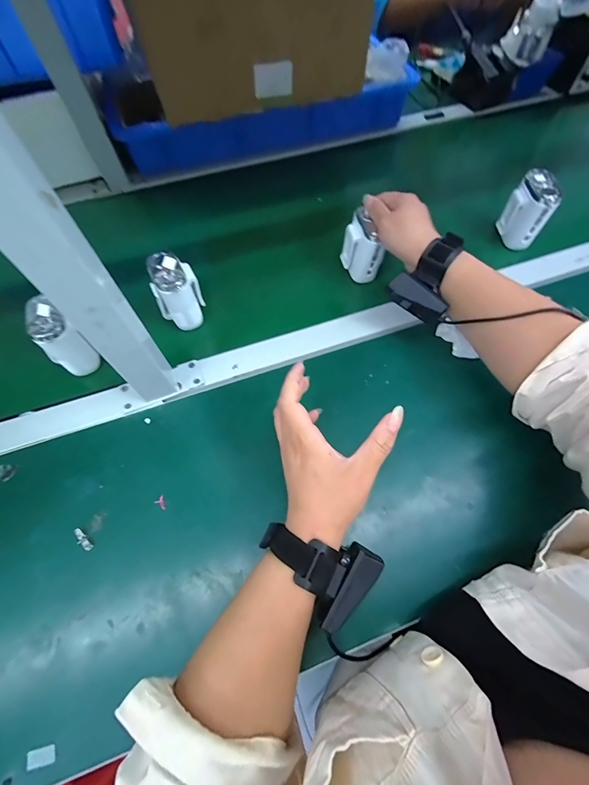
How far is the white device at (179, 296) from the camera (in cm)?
43.1
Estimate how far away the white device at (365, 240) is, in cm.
46.9
